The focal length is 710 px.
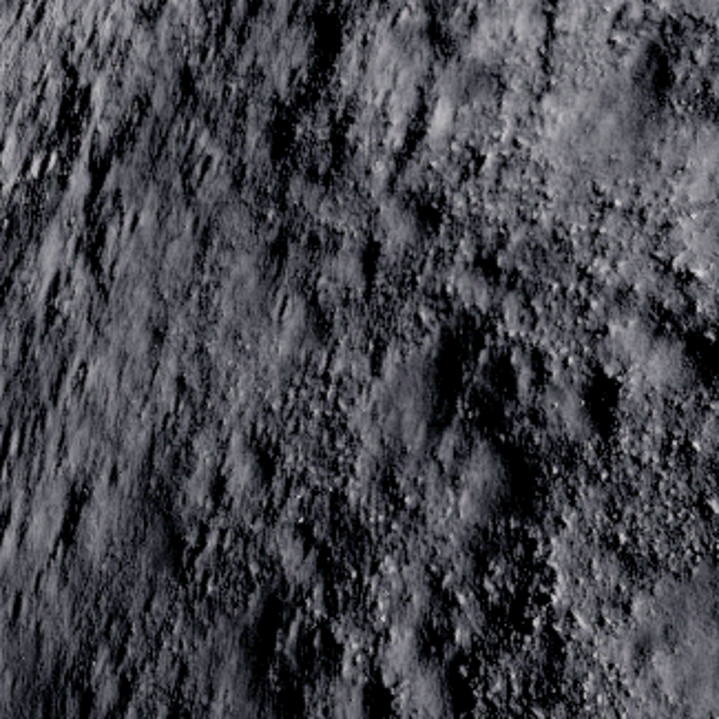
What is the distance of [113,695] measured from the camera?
1061 cm

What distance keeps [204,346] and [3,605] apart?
680 centimetres

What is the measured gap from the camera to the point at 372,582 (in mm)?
8296

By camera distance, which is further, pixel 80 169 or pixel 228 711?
pixel 80 169

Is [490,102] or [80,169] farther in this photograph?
[80,169]

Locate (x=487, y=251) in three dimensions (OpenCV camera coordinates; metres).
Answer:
(1.58, -1.33, 8.90)

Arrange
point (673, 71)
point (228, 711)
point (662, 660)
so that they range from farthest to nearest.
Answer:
point (228, 711) → point (673, 71) → point (662, 660)

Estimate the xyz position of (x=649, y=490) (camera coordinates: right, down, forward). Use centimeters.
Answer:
(273, 125, 675)

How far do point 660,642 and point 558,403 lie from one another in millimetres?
2495

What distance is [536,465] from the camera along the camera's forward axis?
24.7 feet

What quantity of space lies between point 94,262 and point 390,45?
7.89 m

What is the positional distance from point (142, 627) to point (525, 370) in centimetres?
706

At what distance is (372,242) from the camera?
33.6 ft

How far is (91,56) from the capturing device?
19445 millimetres

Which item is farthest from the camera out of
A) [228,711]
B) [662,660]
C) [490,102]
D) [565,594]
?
[490,102]

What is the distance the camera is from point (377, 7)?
12291 millimetres

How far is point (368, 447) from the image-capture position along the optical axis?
29.6 ft

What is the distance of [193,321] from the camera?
12352mm

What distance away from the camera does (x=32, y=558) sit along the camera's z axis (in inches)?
522

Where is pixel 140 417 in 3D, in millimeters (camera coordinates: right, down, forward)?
(-3888, 1038, 12376)

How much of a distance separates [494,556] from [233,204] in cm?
811

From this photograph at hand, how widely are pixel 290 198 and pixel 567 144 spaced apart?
4.76 metres

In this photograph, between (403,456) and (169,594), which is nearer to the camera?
(403,456)
